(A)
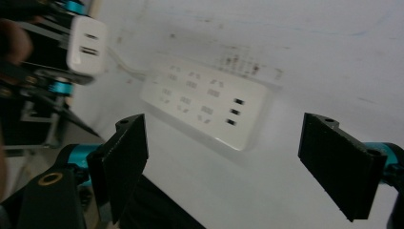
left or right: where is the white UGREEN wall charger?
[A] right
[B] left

B

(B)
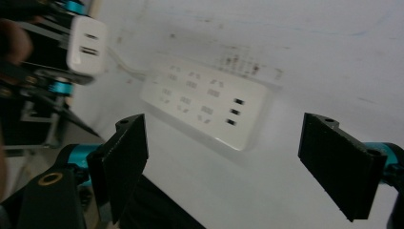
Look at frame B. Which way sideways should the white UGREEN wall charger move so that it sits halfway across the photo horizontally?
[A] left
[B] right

B

